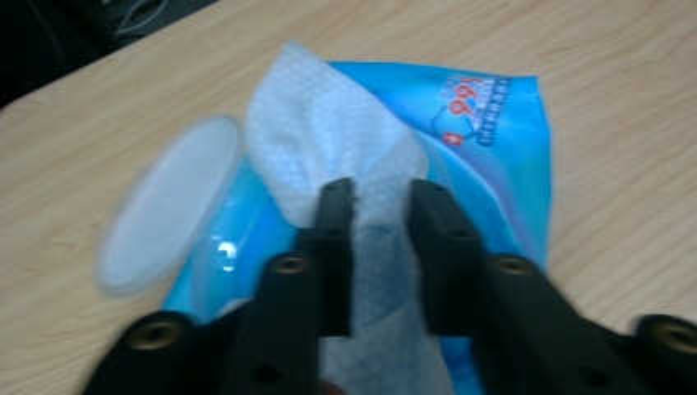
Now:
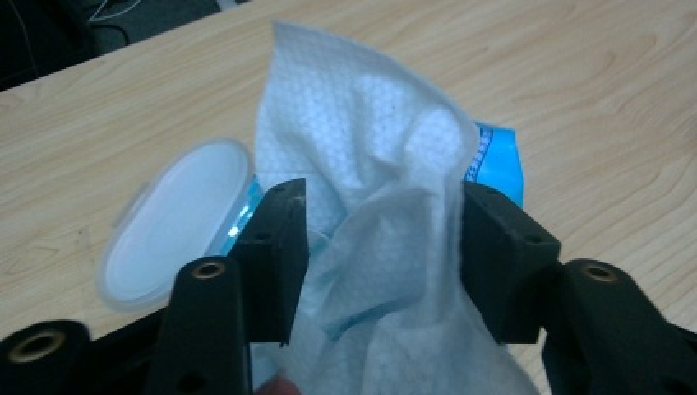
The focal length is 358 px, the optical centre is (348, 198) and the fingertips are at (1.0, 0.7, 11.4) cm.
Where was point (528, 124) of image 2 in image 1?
[558, 79]
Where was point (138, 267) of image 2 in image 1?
[130, 252]
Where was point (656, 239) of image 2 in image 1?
out of view
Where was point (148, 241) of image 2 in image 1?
[140, 224]
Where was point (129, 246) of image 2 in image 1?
[124, 231]
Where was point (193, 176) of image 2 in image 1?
[185, 155]
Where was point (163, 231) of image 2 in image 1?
[154, 213]
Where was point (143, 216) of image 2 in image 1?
[140, 201]
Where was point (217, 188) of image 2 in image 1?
[209, 164]
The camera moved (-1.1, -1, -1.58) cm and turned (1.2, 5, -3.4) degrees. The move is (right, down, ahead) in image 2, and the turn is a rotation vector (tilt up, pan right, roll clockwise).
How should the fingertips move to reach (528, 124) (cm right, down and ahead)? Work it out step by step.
Same point in image 1: (558, 79)
Lens distortion: small
With the camera's turn undone = (558, 79) rotated by (-1.2, -5, 3.4) degrees = (523, 104)
Shift in y = 104 - 124 = -20 px
Pixels from centre = 104 - 198 = -94 px
Depth = (focal length · move down - pixels from centre · move ahead) / shift = (358 · (-1) - (-94) · (-1.58)) / (-20) = (-358 - 148.52) / (-20) = -506.52 / (-20) = 25.3 cm
Right of the camera = (x - centre x) · depth / focal length = (528 - 348) · 25.3 / 358 = 12.7 cm
Down from the camera = (y - centre y) · depth / focal length = (124 - 198) · 25.3 / 358 = -5.2 cm
From the fingertips = (right, down, depth) - fingertips = (12.7, -5.2, 25.3) - (1.0, 0.7, 11.4) = (11.7, -5.9, 13.9) cm
Is that point where the fingertips would close? no
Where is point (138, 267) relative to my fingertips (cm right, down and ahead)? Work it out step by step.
Same point in image 1: (130, 252)
Lens distortion: small
With the camera's turn undone = (130, 252) rotated by (-1.2, -5, 3.4) degrees = (81, 248)
Shift in x = 81 - 138 = -57 px
Pixels from centre = 81 - 348 = -267 px
Depth = (focal length · move right - pixels from centre · move ahead) / shift = (358 · (-1.1) - (-267) · (-1.58)) / (-57) = (-393.8 - 421.86) / (-57) = -815.66 / (-57) = 14.3 cm
Right of the camera = (x - centre x) · depth / focal length = (138 - 348) · 14.3 / 358 = -8.4 cm
Down from the camera = (y - centre y) · depth / focal length = (267 - 198) · 14.3 / 358 = 2.8 cm
From the fingertips = (right, down, depth) - fingertips = (-8.4, 2.8, 14.3) - (1.0, 0.7, 11.4) = (-9.4, 2.1, 2.9) cm
Is that point where the fingertips would close? no
